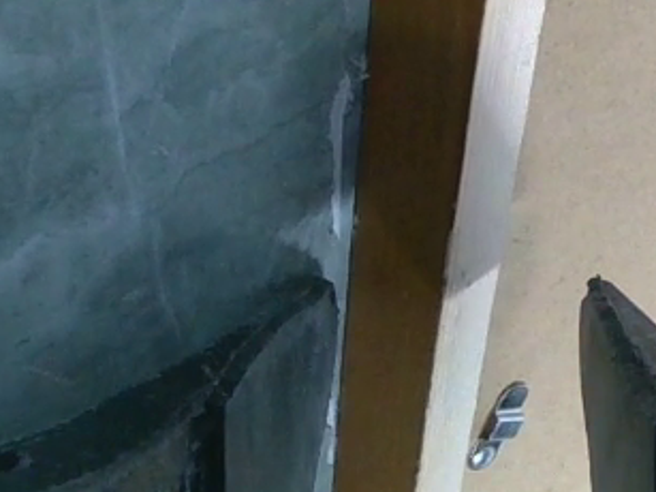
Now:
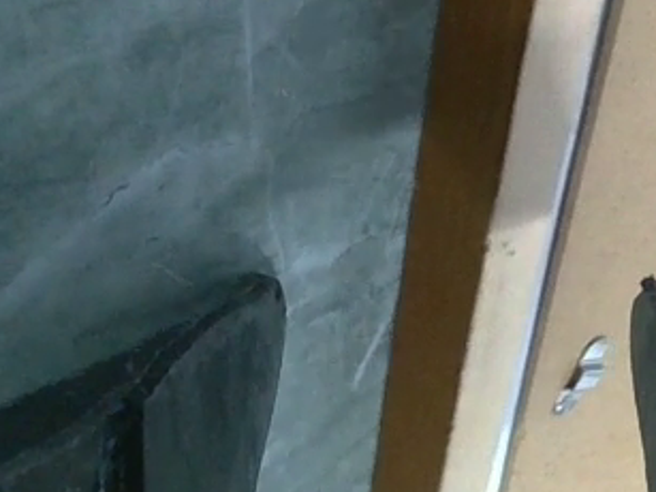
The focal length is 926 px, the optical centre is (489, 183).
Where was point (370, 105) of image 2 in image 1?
[264, 149]
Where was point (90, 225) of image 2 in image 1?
out of view
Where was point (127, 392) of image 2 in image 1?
on the gripper
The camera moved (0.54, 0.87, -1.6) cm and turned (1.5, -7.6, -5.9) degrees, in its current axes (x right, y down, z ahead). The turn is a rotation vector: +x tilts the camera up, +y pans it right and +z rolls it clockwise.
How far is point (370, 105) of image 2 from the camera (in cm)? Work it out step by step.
In image 1: (264, 149)
Lens distortion: small
With the camera's turn undone = (264, 149) rotated by (-1.5, 7.6, 5.9) degrees = (394, 158)
Shift in y = 158 − 105 = 53 px
Pixels from centre = 158 − 183 = -25 px
Depth = (focal length × move down − pixels from centre × move ahead) ÷ shift = (926 × 0.87 − (-25) × (-1.6)) ÷ 53 = (805.62 − 40) ÷ 53 = 765.62 ÷ 53 = 14.4 cm
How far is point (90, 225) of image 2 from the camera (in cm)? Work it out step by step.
In image 1: out of view, so can't triangulate
Estimated depth ≈ 12.4 cm
